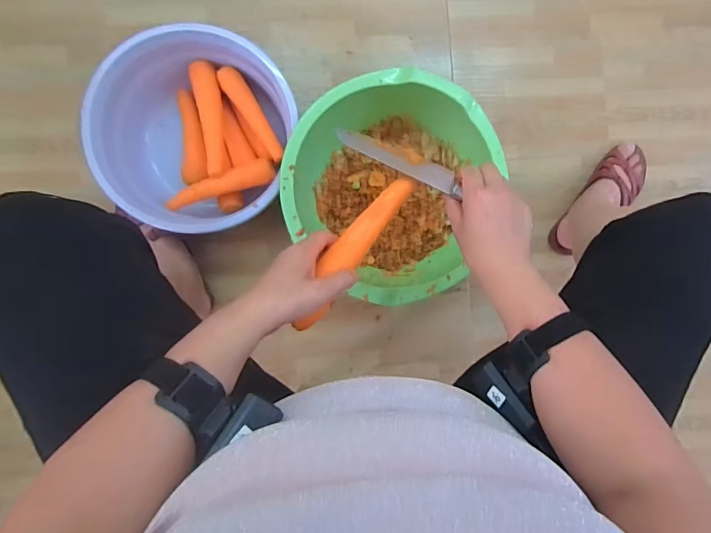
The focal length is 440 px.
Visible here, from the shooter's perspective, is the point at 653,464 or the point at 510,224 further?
the point at 510,224

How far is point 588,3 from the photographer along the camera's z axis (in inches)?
30.72

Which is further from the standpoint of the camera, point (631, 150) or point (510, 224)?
point (631, 150)

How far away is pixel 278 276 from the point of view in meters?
0.393

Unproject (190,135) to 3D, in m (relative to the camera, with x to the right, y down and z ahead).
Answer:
(-0.260, -0.211, 0.742)

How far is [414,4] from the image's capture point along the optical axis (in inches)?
31.01

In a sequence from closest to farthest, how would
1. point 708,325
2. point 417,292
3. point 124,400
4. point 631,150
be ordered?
point 124,400 → point 708,325 → point 417,292 → point 631,150

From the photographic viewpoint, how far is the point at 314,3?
79.1 centimetres

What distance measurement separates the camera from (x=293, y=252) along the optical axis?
16.22 inches

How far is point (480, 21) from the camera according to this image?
78.9cm

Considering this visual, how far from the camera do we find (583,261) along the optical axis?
45.7 centimetres

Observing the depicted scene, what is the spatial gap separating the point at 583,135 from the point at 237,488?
81.0 centimetres

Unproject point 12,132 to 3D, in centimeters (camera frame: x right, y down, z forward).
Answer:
(-53.2, -21.0, 75.5)

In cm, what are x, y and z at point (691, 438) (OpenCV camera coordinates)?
(63.5, 32.6, 77.2)

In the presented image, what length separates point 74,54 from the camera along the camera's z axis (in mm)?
774

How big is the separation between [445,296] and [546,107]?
0.401 metres

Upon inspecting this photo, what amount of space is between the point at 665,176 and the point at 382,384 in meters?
0.743

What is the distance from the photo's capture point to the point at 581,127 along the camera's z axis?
30.85 inches

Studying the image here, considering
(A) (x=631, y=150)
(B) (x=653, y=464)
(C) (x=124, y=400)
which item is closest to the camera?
(B) (x=653, y=464)

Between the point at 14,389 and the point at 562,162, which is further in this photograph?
the point at 562,162

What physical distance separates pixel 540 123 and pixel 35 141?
2.817 feet

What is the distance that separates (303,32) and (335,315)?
50.3 centimetres

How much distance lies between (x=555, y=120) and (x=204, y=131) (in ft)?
2.003
